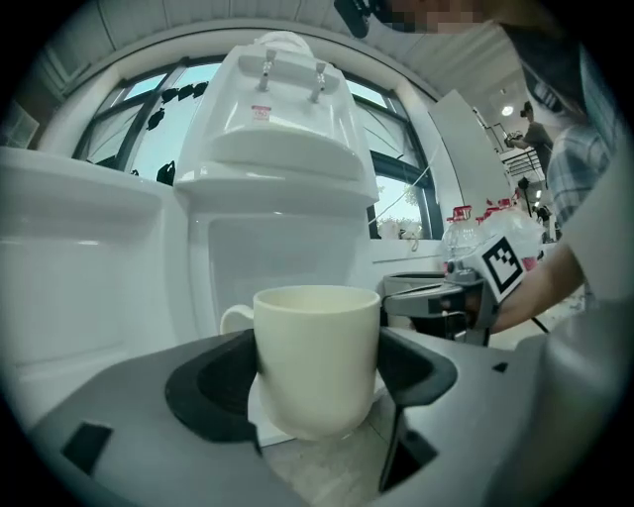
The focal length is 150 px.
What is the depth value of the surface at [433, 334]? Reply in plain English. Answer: Looks like 16.8 cm.
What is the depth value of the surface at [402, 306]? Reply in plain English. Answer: Looks like 17.8 cm.
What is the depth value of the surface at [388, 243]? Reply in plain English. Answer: Looks like 61.1 cm.
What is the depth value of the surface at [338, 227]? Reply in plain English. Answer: Looks like 24.8 cm.
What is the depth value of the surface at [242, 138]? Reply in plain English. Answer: Looks like 12.8 cm.
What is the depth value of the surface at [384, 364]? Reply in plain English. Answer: Looks like 6.9 cm.
